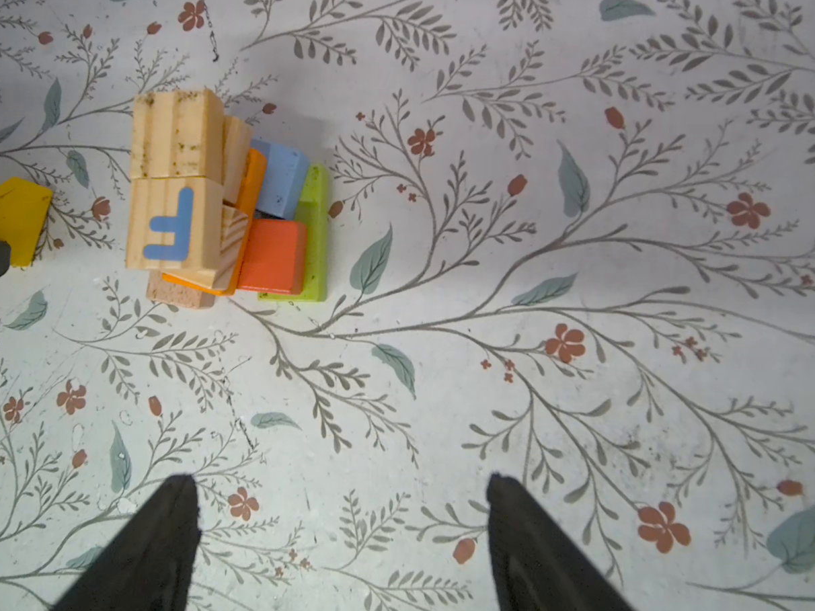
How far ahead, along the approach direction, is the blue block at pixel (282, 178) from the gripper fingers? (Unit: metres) About 0.126 metres along the axis.
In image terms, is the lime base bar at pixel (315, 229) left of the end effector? yes
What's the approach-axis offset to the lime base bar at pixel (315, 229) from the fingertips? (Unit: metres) About 0.127 metres, forward only.
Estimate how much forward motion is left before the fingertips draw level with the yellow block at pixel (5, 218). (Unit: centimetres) Estimated 15.9 centimetres.
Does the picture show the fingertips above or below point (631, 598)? In the picture, the fingertips are above point (631, 598).
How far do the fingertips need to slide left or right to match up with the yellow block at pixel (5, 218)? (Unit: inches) Roughly 6.9 inches to the left for the yellow block at pixel (5, 218).
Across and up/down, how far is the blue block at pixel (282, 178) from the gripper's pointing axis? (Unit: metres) To center the blue block at pixel (282, 178) on the tool axis, the gripper moves 0.024 metres to the left and 0.024 metres up.
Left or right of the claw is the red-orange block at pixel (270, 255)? Left, that's it.
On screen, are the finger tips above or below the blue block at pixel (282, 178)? In the image, the finger tips are below the blue block at pixel (282, 178).
